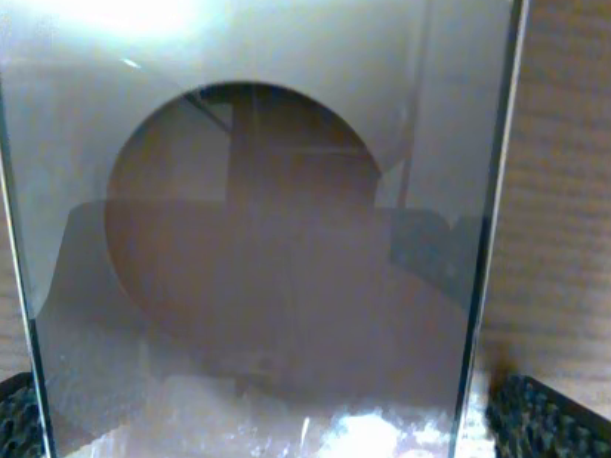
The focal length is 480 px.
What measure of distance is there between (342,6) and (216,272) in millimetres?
49

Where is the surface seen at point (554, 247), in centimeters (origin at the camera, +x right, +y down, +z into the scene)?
(4.5, 0.3, 9.0)

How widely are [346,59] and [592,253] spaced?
5.7cm

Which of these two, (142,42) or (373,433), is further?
(373,433)

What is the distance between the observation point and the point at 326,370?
0.093 meters

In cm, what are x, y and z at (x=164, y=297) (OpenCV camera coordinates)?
(-2.6, 1.3, 8.7)

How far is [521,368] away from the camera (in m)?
0.097

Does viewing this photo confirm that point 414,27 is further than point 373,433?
No

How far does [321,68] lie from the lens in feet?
0.256

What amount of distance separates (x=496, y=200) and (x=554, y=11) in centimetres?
3.1

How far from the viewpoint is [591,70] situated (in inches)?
3.20

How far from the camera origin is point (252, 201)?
0.274 ft

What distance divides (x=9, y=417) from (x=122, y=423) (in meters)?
0.021

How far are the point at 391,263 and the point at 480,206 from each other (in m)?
0.018

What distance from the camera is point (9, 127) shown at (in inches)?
3.04

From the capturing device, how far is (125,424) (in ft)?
0.306

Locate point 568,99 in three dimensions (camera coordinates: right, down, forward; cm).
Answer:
(4.4, -2.2, 8.2)

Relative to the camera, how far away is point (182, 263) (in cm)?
8.5

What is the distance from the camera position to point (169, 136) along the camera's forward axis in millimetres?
79
